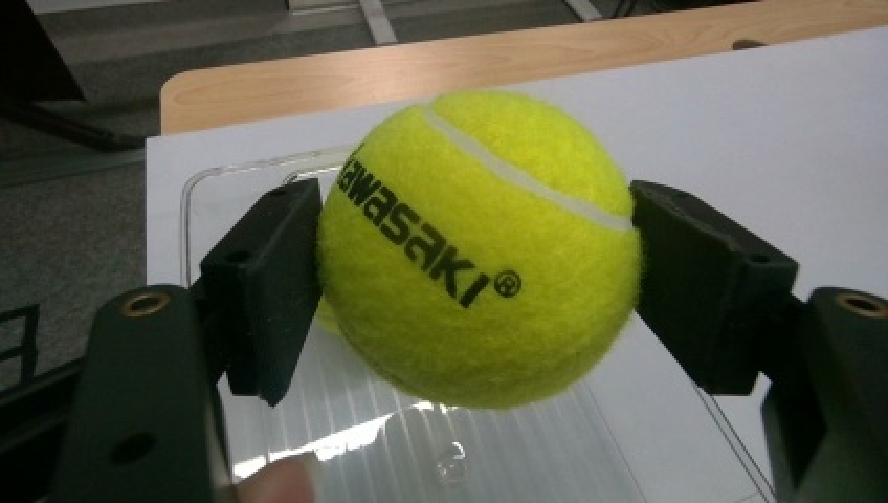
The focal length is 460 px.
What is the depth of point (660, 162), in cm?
32.3
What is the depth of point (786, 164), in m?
0.335
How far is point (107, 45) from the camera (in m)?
1.368
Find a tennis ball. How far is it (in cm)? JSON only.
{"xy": [478, 246], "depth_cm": 8.1}
